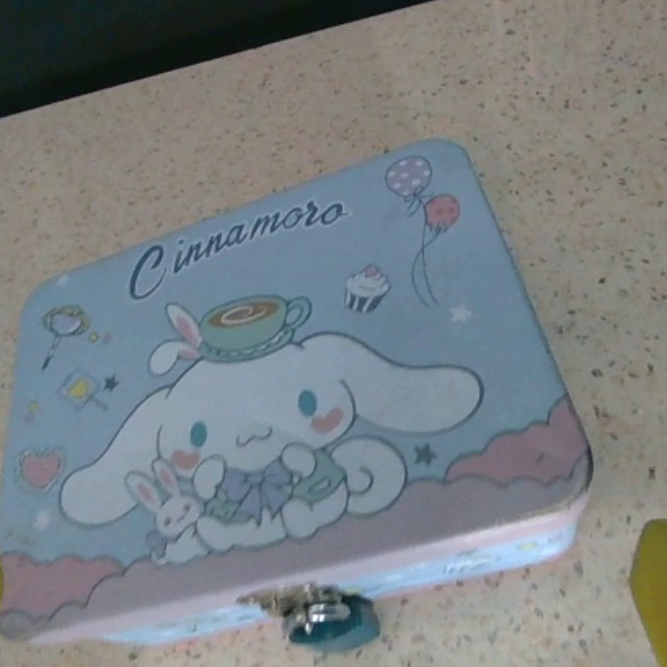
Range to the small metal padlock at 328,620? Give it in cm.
19.1 cm from the camera.

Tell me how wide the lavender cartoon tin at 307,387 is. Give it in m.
0.172 m wide.

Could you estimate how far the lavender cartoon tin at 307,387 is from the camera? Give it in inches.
Estimated at 7.3 in.

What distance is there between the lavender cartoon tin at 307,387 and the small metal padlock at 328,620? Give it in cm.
They're about 7.2 cm apart.

